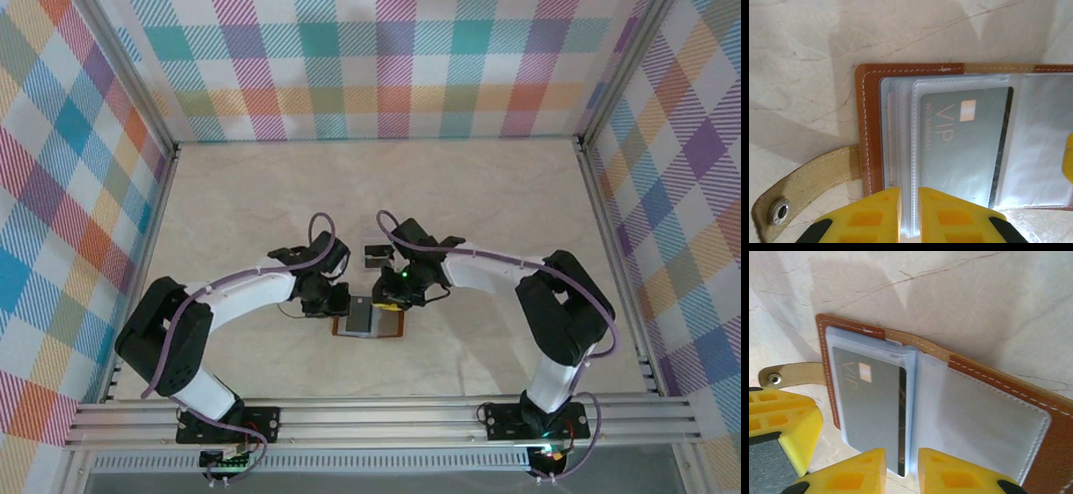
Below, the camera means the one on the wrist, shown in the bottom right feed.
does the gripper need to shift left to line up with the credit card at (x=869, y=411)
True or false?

true

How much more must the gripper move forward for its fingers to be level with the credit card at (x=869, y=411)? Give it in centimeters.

The gripper's remaining advance to be level with the credit card at (x=869, y=411) is 4.5 centimeters.

